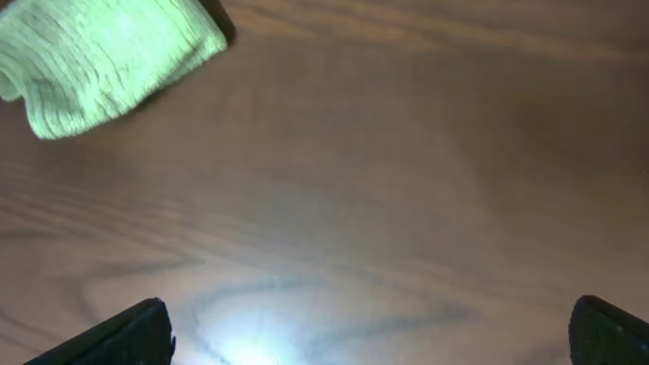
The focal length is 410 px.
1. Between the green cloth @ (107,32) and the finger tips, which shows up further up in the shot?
The green cloth @ (107,32)
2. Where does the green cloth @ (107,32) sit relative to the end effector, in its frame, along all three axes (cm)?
Left by 19.5 cm / up by 4.4 cm / forward by 25.2 cm
